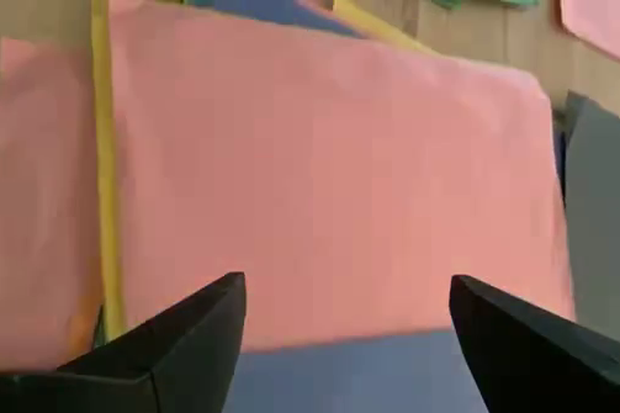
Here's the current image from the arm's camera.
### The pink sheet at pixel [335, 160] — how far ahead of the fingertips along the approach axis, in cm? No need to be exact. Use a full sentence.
The axial distance from the jaws to the pink sheet at pixel [335, 160] is 14cm.

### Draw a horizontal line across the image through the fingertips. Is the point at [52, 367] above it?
No.

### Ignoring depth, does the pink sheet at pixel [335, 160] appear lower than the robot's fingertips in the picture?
No.

